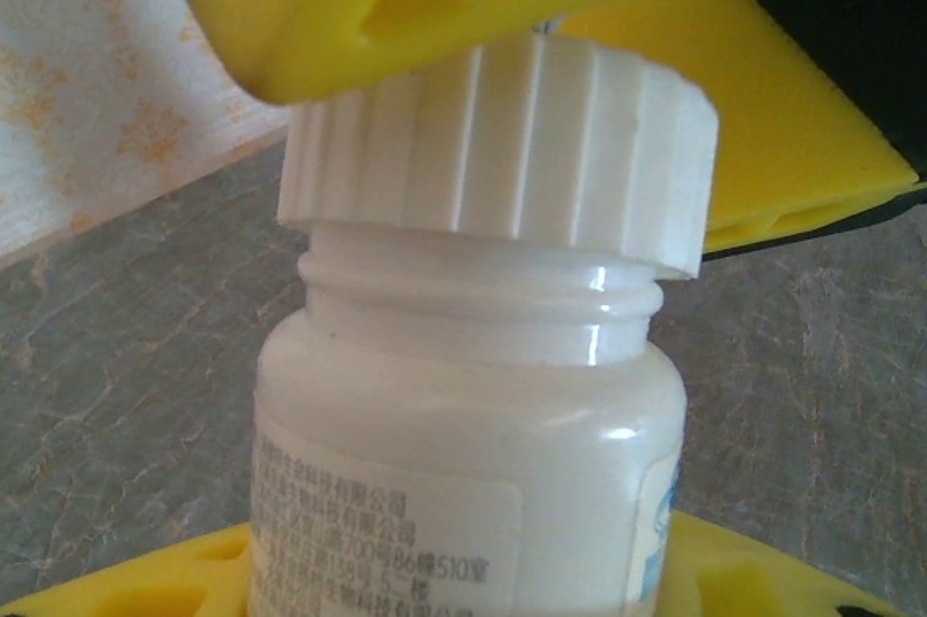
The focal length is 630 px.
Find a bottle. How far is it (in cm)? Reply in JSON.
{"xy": [460, 449], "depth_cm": 5.2}
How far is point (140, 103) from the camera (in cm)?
45.4
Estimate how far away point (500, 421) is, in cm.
5.3
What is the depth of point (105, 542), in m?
0.298
